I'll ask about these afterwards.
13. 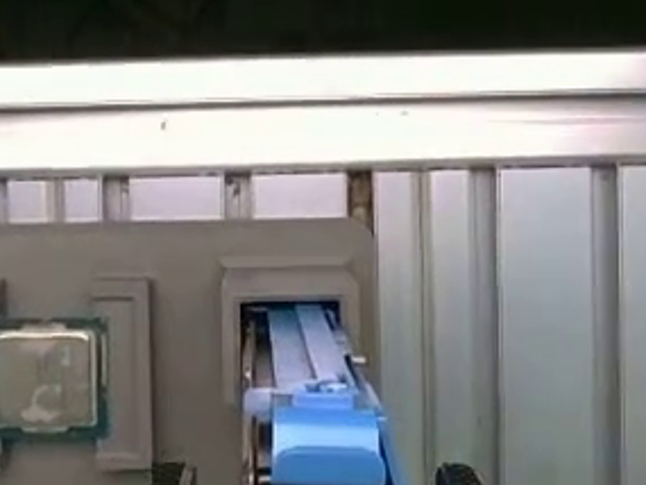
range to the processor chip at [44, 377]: 27.4 cm
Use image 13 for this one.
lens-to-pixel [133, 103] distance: 28.7 cm
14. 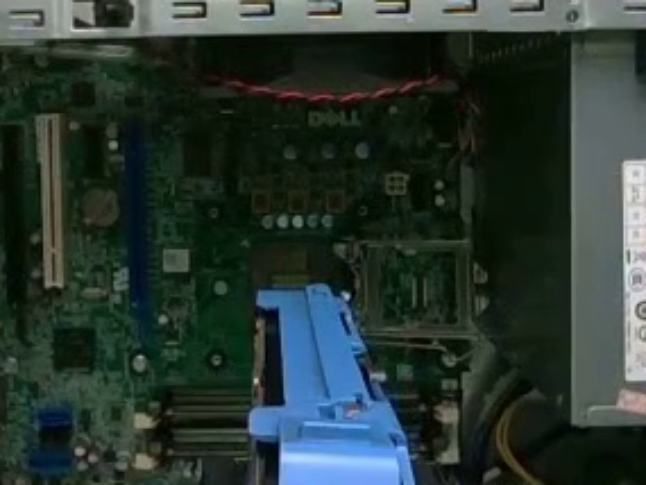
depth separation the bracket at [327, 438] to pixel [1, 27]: 14.5 cm
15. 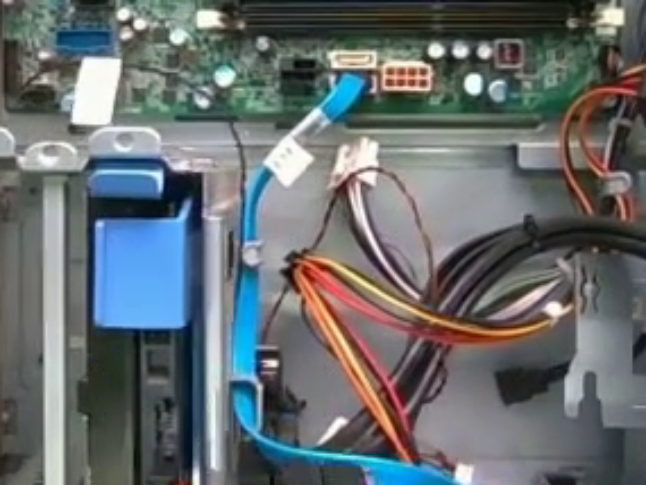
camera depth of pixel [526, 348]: 37.5 cm
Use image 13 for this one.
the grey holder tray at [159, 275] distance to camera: 28.4 cm
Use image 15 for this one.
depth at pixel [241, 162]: 35.9 cm
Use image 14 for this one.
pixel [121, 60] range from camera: 43.5 cm
